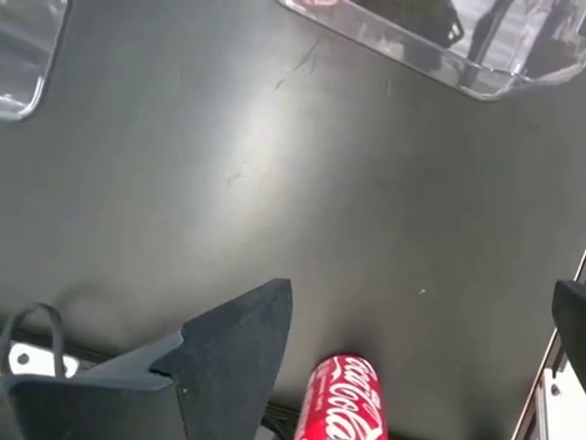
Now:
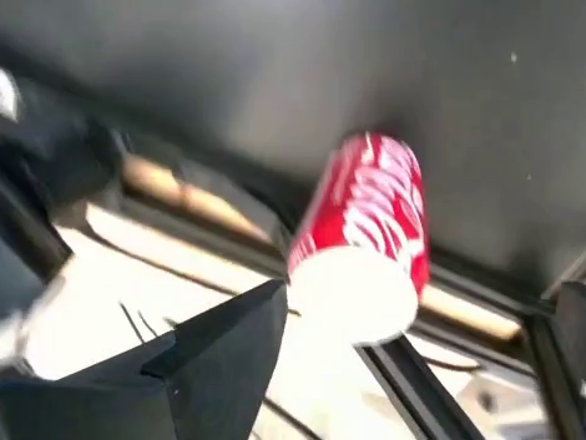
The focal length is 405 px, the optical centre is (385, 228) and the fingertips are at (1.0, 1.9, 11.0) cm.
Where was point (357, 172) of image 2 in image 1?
[330, 387]
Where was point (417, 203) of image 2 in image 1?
[375, 401]
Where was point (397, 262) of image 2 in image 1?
out of view
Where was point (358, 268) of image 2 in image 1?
out of view
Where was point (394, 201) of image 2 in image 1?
[358, 403]
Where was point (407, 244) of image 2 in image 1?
[370, 432]
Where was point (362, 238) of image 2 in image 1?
[339, 433]
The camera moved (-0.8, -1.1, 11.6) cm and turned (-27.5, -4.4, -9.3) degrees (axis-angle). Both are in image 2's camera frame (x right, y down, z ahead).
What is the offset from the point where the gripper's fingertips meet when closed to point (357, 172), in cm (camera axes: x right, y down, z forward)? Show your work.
Same point in image 1: (330, 387)
Lens distortion: small
Without the rotation = (330, 387) rotated by (27.5, 4.4, 9.3) degrees = (356, 178)
Parallax in y = 178 − 172 = 6 px, too small to triangulate
Depth ≈ 21.3 cm
Right of the camera = (x − centre x) × depth ÷ focal length = (357 − 385) × 21.3 ÷ 405 = -1.5 cm
Down from the camera = (y − centre y) × depth ÷ focal length = (172 − 228) × 21.3 ÷ 405 = -2.9 cm
From the fingertips = (right, down, depth) − fingertips = (-1.5, -2.9, 21.3) − (1.0, 1.9, 11.0) = (-2.5, -4.8, 10.3) cm
If I closed now, would that point be between the fingertips? no
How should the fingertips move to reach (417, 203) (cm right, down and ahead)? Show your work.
Same point in image 1: (375, 401)
Lens distortion: small
Without the rotation = (375, 401) rotated by (27.5, 4.4, 9.3) degrees = (396, 197)
Parallax in x = 396 − 417 = -21 px
Pixels from centre = 396 − 385 = 11 px
Depth = (focal length × move right − pixels from centre × move ahead) ÷ parallax = (405 × (-0.8) − 11 × 11.6) ÷ (-21) = (-324 − 127.6) ÷ (-21) = -451.6 ÷ (-21) = 21.5 cm
Right of the camera = (x − centre x) × depth ÷ focal length = (417 − 385) × 21.5 ÷ 405 = 1.7 cm
Down from the camera = (y − centre y) × depth ÷ focal length = (203 − 228) × 21.5 ÷ 405 = -1.3 cm
From the fingertips = (right, down, depth) − fingertips = (1.7, -1.3, 21.5) − (1.0, 1.9, 11.0) = (0.7, -3.2, 10.5) cm
If I closed now, would that point be between the fingertips? no
